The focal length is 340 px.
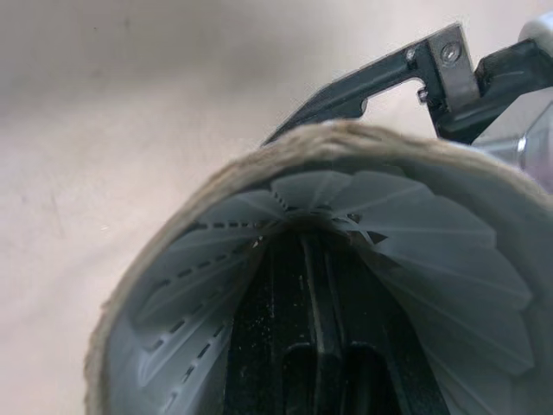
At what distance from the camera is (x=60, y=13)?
13.7 centimetres

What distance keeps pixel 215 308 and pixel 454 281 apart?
5.1 centimetres

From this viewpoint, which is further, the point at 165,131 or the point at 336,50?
the point at 336,50

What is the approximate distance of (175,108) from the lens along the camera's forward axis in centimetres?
16.1

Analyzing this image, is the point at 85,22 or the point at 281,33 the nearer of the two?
the point at 85,22

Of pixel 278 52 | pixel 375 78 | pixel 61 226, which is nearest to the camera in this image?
pixel 375 78

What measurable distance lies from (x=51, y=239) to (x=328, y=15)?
0.19 m

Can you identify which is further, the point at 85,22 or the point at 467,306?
the point at 85,22

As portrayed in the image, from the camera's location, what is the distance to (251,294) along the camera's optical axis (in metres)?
0.07

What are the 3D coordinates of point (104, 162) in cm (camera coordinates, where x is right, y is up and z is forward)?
(-7.6, 2.0, 14.7)

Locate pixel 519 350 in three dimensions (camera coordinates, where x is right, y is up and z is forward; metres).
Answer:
(0.043, -0.026, 0.059)

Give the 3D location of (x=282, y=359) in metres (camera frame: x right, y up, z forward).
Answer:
(0.001, -0.025, 0.055)

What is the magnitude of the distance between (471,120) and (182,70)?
0.417 feet

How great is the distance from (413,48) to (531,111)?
38 millimetres

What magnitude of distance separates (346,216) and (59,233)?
124 millimetres

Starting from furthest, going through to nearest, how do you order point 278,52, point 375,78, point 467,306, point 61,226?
point 278,52, point 61,226, point 375,78, point 467,306

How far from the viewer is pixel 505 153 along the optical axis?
0.287ft

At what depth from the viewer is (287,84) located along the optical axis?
0.19m

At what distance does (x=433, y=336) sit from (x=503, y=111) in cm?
7.4

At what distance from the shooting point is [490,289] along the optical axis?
0.06 m

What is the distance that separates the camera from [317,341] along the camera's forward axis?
2.20 inches

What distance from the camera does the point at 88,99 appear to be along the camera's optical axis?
14.3cm

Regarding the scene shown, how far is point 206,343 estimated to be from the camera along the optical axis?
0.233 feet
